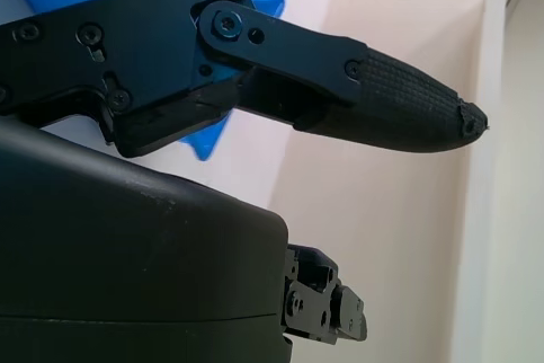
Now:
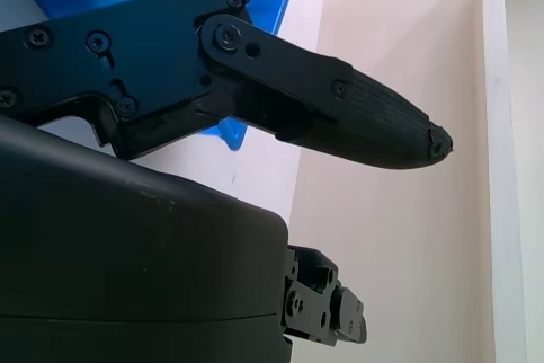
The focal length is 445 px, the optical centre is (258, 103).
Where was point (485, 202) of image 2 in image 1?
[459, 239]
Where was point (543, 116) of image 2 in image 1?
[528, 160]
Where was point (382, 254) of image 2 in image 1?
[351, 277]
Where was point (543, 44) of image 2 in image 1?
[537, 88]
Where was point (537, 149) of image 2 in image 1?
[518, 191]
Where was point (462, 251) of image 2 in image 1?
[430, 285]
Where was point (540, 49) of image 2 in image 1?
[533, 92]
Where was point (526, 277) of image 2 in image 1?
[491, 319]
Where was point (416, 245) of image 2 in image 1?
[385, 272]
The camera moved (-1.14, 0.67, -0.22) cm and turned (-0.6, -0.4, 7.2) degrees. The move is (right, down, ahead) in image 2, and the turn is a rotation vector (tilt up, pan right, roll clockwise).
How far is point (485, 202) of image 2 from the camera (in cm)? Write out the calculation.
Match in image 1: (459, 239)
Lens distortion: small
With the camera's turn undone = (459, 239) rotated by (0.6, 0.4, -7.2) degrees = (477, 208)
Shift in x = 477 - 485 = -8 px, too small to triangulate
Depth ≈ 51.7 cm
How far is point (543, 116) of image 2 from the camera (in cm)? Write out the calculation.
Match in image 1: (528, 160)
Lens distortion: small
With the camera's turn undone = (528, 160) rotated by (0.6, 0.4, -7.2) degrees = (537, 121)
Shift in x = 537 - 543 = -6 px, too small to triangulate
Depth ≈ 64.5 cm
